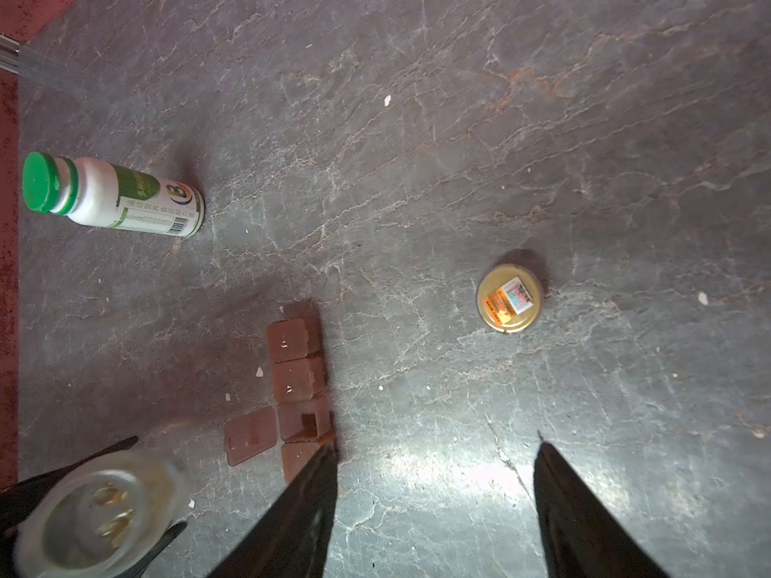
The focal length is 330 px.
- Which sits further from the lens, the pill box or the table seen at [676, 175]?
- That would be the pill box.
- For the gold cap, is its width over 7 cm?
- No
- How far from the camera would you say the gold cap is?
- 19.2 cm.
